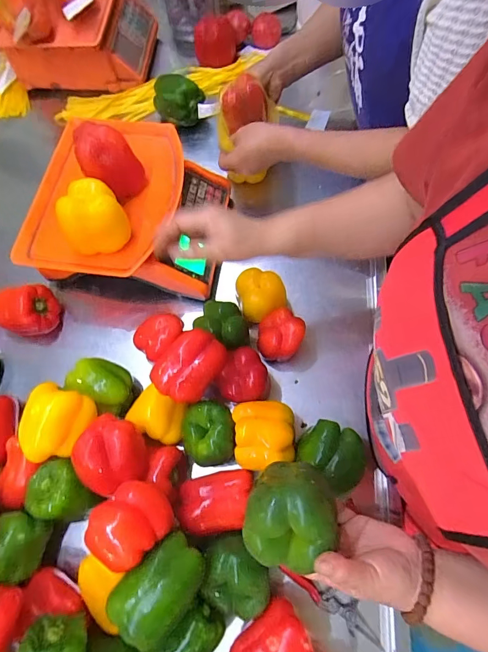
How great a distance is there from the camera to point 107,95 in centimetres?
83.5

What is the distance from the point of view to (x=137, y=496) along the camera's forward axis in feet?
1.40

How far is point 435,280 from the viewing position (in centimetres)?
26.9

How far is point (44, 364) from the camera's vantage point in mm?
628

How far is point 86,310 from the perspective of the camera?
0.72 metres

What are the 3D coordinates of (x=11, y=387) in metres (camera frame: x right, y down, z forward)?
(-0.371, 0.097, 0.612)

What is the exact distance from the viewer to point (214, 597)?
44.4 cm

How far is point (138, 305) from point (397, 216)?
1.587ft

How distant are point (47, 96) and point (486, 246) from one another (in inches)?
39.58

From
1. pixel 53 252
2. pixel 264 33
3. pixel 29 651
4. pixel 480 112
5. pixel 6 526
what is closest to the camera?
pixel 480 112

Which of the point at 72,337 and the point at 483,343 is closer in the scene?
the point at 483,343

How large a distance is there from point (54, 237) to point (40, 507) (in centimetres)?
37.1

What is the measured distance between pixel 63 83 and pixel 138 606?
975mm

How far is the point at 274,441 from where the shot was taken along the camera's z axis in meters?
0.48

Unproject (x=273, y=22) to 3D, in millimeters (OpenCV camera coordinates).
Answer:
(70, -710, 862)

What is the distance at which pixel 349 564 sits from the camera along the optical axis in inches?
12.71

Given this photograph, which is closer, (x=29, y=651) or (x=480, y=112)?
(x=480, y=112)

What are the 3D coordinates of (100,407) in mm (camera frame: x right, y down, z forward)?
(-199, 112, 529)

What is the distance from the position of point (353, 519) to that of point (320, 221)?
0.34m

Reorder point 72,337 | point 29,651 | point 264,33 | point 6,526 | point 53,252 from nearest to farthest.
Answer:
point 29,651, point 6,526, point 53,252, point 72,337, point 264,33

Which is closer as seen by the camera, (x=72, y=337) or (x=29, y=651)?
(x=29, y=651)

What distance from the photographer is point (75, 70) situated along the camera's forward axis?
0.78 m

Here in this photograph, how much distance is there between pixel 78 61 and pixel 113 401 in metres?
0.69
